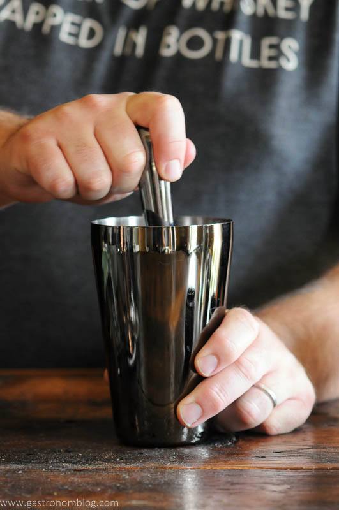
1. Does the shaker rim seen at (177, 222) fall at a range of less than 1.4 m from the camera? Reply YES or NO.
YES
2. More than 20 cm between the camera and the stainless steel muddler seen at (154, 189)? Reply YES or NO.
YES
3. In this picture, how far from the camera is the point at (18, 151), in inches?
24 in
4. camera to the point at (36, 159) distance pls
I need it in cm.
58 cm
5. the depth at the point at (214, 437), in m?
0.59 m
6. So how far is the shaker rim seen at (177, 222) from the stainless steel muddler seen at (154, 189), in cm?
5 cm
